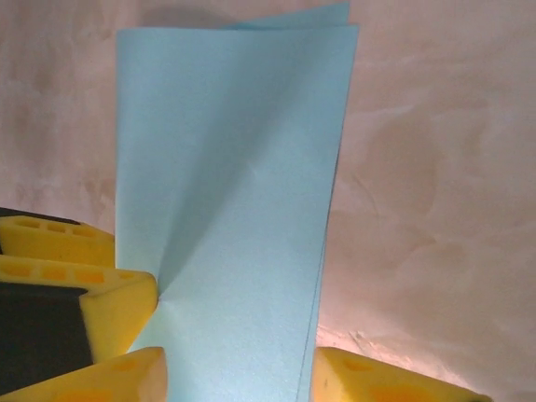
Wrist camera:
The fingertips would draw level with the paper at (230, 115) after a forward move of 0.067 m.
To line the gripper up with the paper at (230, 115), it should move 0.003 m to the left and 0.051 m up.
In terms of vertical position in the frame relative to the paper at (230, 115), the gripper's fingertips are further down.
